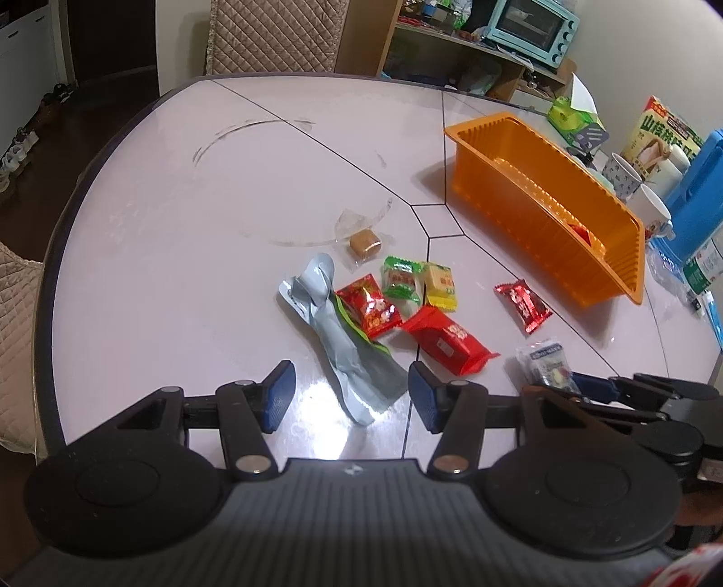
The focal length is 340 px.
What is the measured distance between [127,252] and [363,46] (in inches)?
43.45

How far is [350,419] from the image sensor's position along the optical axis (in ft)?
0.676

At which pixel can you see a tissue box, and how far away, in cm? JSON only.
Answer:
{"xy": [571, 120], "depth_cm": 60.1}

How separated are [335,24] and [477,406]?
117.9 centimetres

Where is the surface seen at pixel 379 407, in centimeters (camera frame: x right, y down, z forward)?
(1.8, 8.0, 21.2)

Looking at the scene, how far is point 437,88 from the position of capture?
58.4 centimetres

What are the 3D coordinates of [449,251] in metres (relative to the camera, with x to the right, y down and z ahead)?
(0.092, -0.033, 0.312)

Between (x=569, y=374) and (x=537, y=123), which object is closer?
(x=569, y=374)

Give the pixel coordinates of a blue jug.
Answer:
(696, 180)

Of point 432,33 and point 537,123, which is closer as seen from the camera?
point 537,123

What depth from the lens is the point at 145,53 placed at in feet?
5.858

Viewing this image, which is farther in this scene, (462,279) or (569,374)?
(462,279)

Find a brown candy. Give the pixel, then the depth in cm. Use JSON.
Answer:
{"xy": [363, 241], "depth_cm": 27.6}

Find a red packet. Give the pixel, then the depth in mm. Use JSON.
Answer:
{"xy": [447, 342], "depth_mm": 221}

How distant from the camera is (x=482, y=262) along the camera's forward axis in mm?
314

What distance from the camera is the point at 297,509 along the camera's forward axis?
4.8 cm

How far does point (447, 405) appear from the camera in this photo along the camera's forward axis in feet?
0.328

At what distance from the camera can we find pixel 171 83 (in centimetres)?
103.9

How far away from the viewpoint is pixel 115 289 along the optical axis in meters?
0.217

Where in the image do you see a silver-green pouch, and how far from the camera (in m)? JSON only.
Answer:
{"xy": [343, 342], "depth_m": 0.209}

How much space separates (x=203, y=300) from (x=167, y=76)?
131.5cm

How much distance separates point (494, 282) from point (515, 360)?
80 mm
